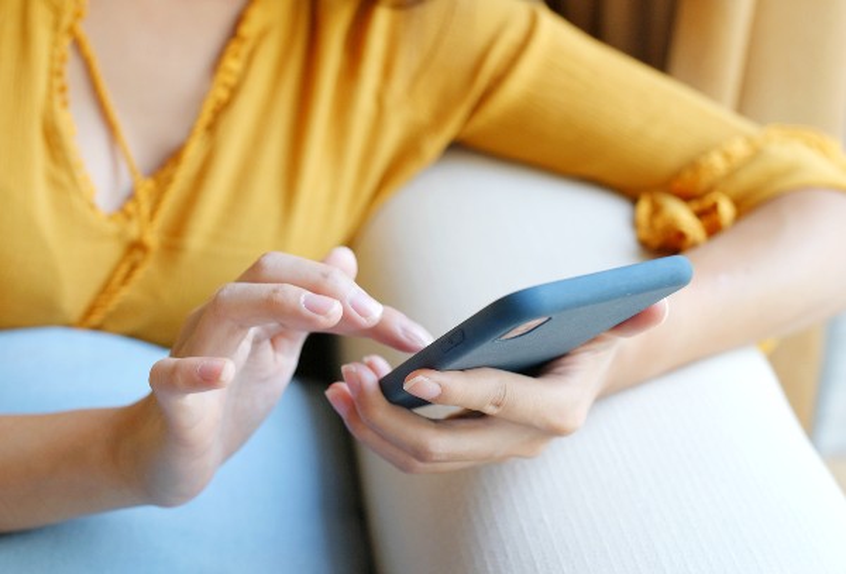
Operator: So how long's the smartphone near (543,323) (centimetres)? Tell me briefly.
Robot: I'd put the smartphone near (543,323) at 14.2 cm.
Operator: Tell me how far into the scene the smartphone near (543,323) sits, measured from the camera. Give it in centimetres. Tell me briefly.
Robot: The smartphone near (543,323) sits about 65.9 cm away.
